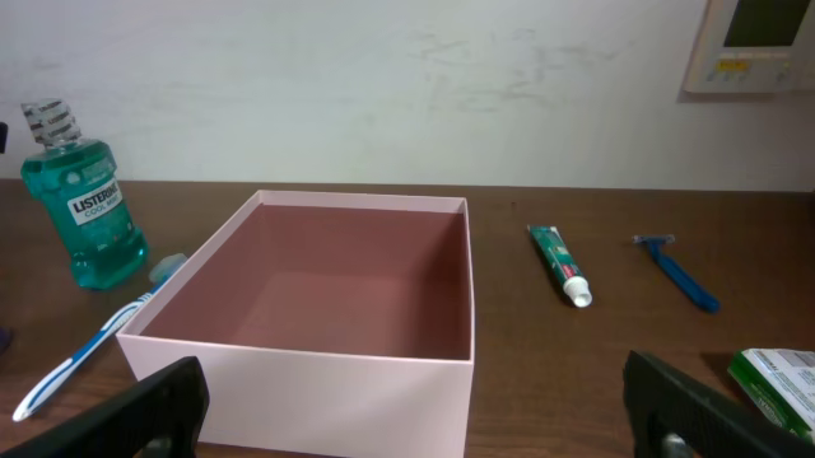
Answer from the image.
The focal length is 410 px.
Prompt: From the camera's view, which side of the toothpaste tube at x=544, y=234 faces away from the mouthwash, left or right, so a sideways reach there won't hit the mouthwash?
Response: Right

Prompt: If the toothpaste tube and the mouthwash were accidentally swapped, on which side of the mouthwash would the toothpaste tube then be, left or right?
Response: Left

